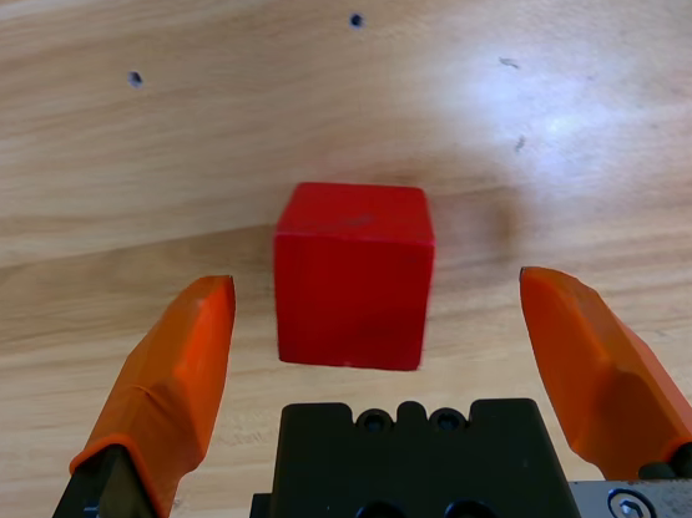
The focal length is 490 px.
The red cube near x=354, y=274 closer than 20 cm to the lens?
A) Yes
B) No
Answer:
A
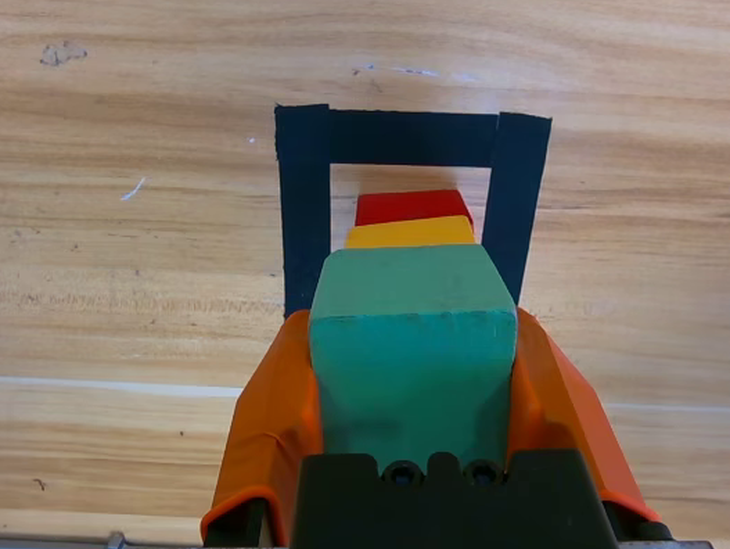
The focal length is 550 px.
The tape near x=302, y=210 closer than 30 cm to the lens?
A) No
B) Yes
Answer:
B
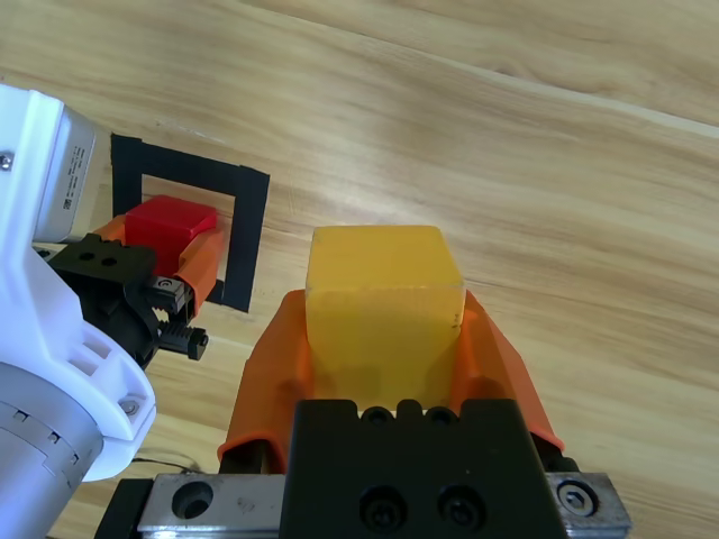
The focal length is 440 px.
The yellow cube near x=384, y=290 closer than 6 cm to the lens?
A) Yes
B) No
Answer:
B
